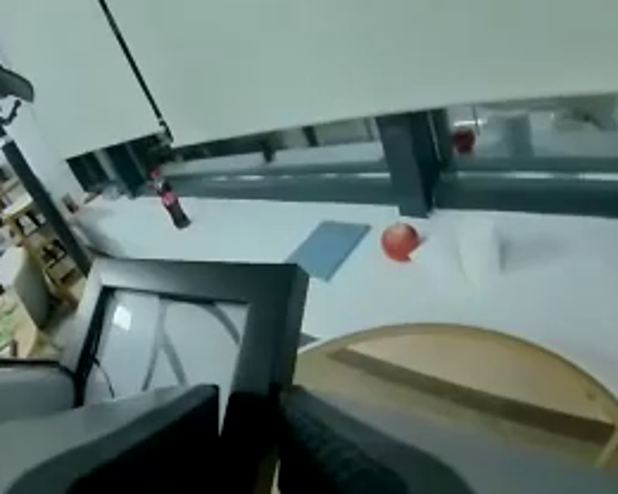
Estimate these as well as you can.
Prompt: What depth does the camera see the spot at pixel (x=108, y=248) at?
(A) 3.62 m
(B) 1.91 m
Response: (B)

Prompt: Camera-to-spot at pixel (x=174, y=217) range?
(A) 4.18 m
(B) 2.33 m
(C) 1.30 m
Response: (C)

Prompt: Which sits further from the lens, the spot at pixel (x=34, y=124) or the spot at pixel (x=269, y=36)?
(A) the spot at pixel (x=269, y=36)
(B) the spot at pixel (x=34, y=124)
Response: (B)

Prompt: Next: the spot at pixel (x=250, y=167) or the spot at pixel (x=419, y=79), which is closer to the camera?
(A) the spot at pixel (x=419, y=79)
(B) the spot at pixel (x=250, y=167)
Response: (A)

